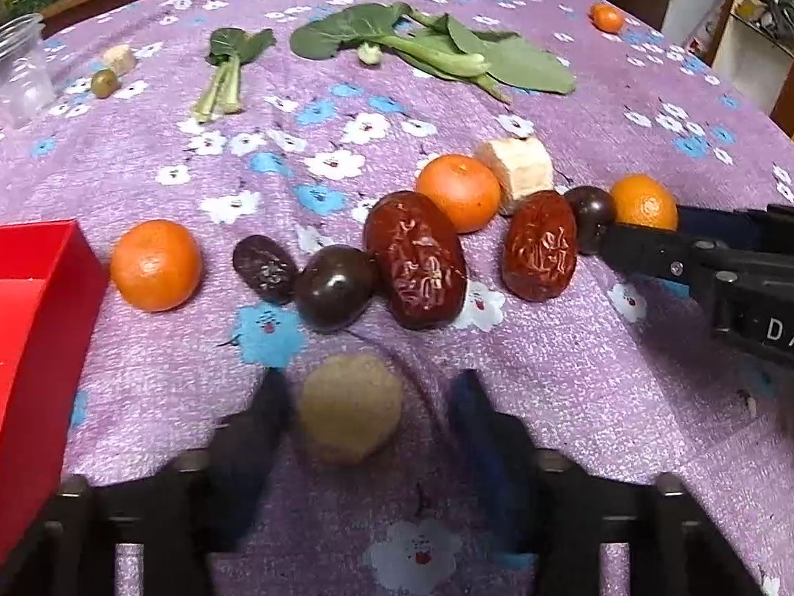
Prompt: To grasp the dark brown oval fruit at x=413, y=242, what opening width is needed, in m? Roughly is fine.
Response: 0.03m

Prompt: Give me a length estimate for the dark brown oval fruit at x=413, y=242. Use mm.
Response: 48mm

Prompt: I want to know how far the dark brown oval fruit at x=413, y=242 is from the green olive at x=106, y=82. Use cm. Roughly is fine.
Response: 28cm

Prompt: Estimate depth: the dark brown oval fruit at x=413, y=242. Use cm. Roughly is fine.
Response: 13cm

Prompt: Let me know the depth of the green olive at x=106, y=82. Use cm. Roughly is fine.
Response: 25cm

